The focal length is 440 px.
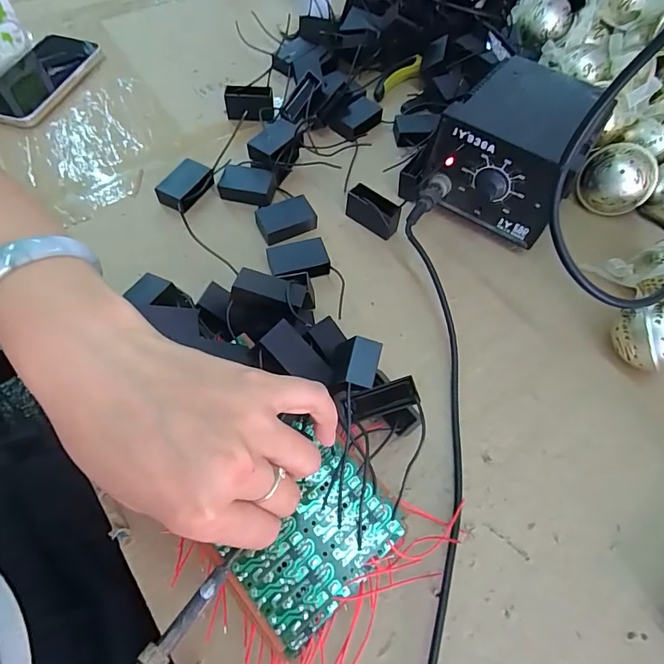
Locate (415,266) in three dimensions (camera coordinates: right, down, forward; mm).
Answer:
(73, -57, 386)

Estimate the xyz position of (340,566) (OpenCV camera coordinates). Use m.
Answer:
(0.005, 0.128, 0.240)

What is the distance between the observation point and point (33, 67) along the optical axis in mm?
509

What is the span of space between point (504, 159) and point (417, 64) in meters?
0.244

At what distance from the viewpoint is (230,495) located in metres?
0.180

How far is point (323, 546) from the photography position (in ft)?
0.805

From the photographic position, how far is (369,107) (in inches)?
18.53

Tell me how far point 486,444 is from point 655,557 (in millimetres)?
119

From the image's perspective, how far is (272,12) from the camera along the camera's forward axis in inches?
21.48

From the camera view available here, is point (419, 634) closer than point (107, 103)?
Yes

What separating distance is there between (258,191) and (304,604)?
32.1 cm

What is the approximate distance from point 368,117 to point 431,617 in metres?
0.443

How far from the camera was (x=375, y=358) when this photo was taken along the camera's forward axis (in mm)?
260

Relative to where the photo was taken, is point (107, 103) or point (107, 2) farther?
point (107, 2)

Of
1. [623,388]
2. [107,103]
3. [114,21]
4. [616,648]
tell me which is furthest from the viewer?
[114,21]

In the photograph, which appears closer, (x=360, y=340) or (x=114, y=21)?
(x=360, y=340)

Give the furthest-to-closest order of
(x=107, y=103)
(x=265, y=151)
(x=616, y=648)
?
1. (x=107, y=103)
2. (x=265, y=151)
3. (x=616, y=648)

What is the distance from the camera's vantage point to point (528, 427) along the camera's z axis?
1.053 feet

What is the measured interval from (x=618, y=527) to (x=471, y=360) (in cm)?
14.3

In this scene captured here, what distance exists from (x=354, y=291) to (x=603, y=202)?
0.818 ft

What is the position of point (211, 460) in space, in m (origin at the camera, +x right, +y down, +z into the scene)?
(-0.047, 0.051, 0.174)

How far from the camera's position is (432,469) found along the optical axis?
30.3 centimetres

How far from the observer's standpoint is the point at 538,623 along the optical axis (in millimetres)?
262
